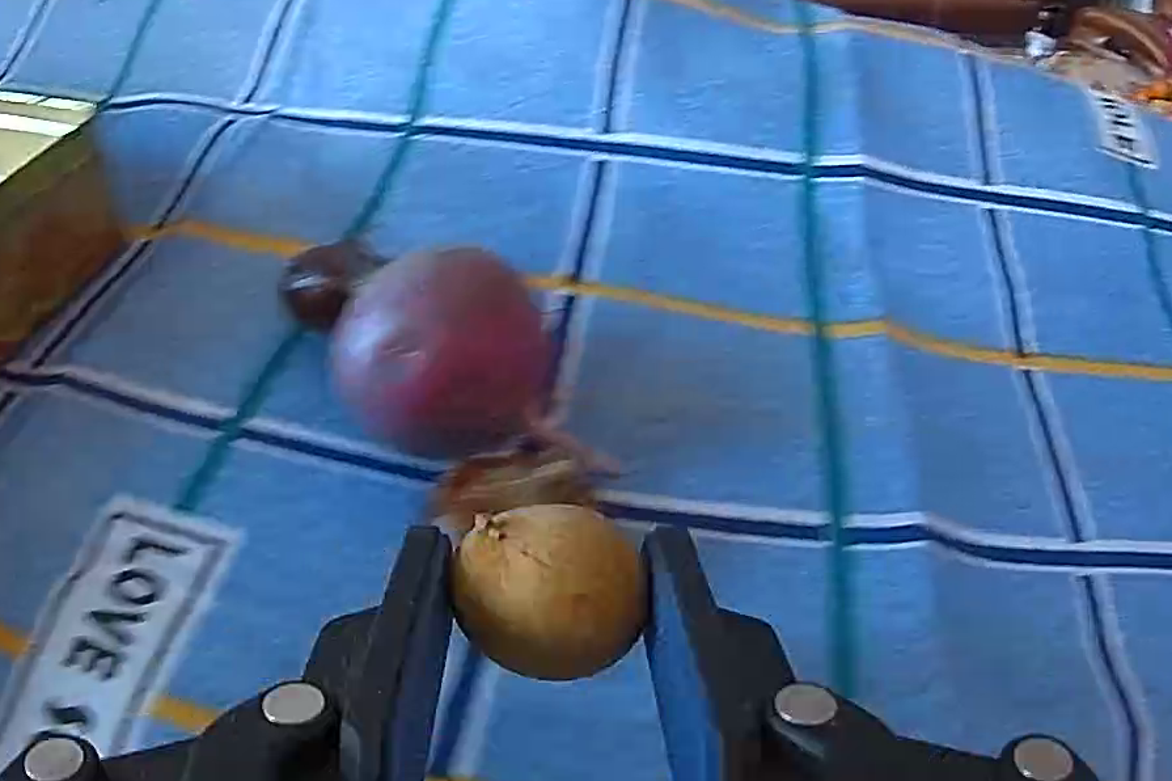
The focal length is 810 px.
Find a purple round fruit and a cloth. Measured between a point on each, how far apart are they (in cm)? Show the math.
Purple round fruit: at (439, 359), depth: about 17.2 cm
Cloth: at (1050, 554), depth: about 17.8 cm
Offset across the image: about 16.7 cm
Depth offset = 17.8 - 17.2 = 0.6 cm
Total distance = sqrt(offset across the image^2 + depth offset^2) = sqrt(16.7^2 + 0.6^2) = 16.7 cm
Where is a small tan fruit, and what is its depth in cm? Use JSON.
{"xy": [548, 590], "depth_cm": 10.4}
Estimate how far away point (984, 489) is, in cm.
19.5
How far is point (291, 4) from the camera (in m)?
0.34
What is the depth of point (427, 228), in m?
0.27
